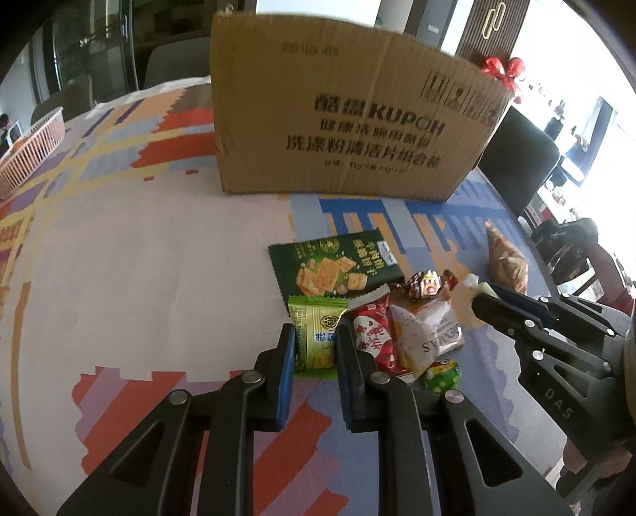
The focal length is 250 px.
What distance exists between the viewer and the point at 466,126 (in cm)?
14.4

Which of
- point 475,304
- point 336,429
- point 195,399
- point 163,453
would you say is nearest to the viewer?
point 163,453

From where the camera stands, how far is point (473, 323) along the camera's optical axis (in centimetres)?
16.6

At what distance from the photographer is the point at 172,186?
19.5cm

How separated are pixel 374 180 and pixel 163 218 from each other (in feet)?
0.605

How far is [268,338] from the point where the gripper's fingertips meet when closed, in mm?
30

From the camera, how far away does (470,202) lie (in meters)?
0.254

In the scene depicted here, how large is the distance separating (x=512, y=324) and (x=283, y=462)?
15.3 centimetres

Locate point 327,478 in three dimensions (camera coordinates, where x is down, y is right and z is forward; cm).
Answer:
(11.8, 0.7, 10.1)

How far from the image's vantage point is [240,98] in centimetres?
11.9

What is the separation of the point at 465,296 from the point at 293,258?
14.6 cm

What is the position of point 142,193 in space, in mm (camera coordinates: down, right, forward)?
(-74, -167, 186)

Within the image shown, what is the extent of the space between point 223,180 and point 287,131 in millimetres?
66

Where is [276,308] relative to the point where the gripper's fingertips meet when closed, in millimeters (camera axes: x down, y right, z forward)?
(-11, -24, 21)

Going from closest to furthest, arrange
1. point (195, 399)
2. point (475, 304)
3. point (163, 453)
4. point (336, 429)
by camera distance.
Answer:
point (163, 453), point (195, 399), point (336, 429), point (475, 304)

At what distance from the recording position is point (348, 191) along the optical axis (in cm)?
21.1

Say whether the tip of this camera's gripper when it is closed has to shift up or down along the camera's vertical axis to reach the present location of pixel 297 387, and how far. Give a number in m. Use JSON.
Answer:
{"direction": "down", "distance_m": 0.033}

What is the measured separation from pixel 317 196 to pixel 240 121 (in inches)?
3.80

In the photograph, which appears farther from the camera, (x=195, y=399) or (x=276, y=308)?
(x=276, y=308)

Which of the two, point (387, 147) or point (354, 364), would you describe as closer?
point (354, 364)

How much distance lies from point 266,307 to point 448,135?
19.2cm

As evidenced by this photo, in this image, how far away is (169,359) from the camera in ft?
0.403

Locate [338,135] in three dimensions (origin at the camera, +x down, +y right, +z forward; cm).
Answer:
(-9.6, 1.6, 15.5)

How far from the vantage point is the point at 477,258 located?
8.06 inches

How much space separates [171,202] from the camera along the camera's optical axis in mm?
185

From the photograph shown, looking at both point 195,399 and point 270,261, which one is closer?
point 195,399

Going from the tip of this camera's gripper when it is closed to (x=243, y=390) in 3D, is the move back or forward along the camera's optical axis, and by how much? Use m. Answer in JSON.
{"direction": "back", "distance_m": 0.063}
